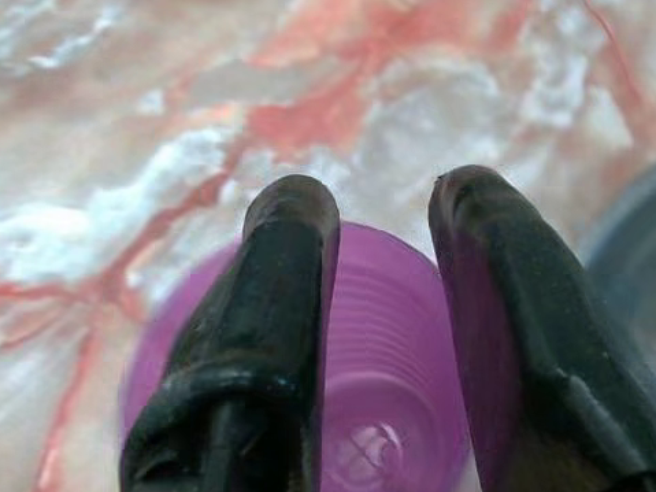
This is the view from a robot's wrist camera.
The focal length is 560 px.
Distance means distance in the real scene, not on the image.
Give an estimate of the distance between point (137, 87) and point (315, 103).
0.11 meters.
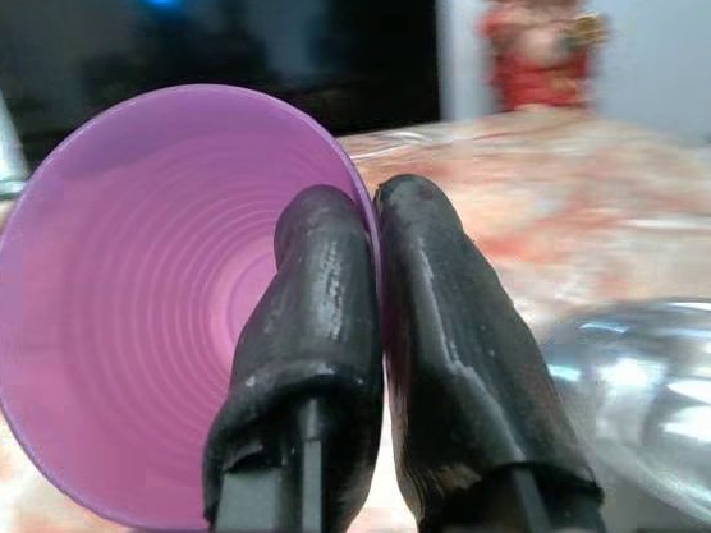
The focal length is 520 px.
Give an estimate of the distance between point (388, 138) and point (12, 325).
0.82 meters.
